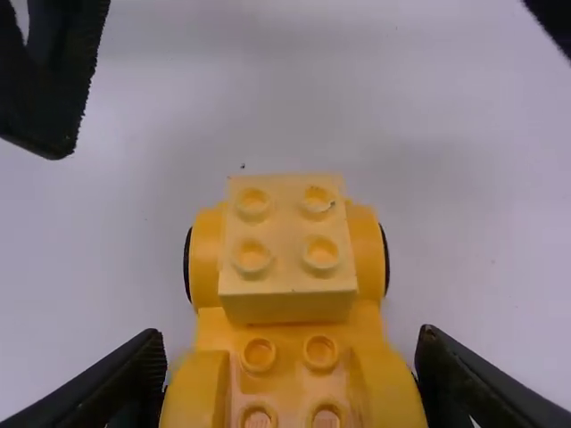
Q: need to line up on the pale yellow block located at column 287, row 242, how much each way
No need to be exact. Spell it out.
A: Left: zero centimetres, up: three centimetres.
